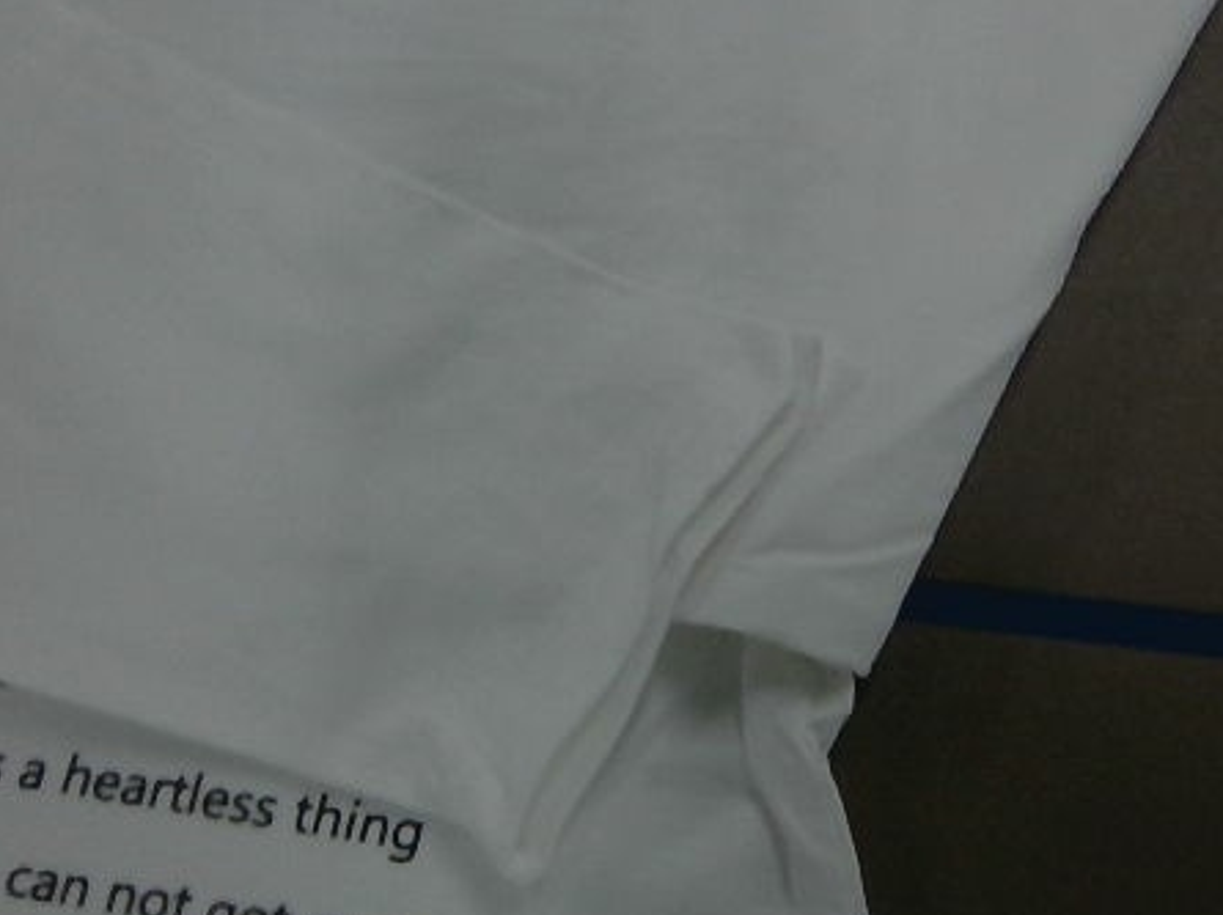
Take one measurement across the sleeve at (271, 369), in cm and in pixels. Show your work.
Physical size ≈ 14.5 cm
Edges: (121, 715), (365, 156)
Apparent size = √((365 − 121)² + (715 − 156)²) = 610 px
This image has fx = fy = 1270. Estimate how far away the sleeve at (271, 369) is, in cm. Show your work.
Distance = focal length × physical size / apparent size = 1270 × 14.5 / 610 = 30.2 cm
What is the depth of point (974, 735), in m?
0.274
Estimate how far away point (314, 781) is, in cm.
27.4
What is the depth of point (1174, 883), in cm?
26.1
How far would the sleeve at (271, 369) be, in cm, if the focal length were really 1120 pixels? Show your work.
Distance = focal length × physical size / apparent size = 1120 × 14.5 / 610 = 26.6 cm
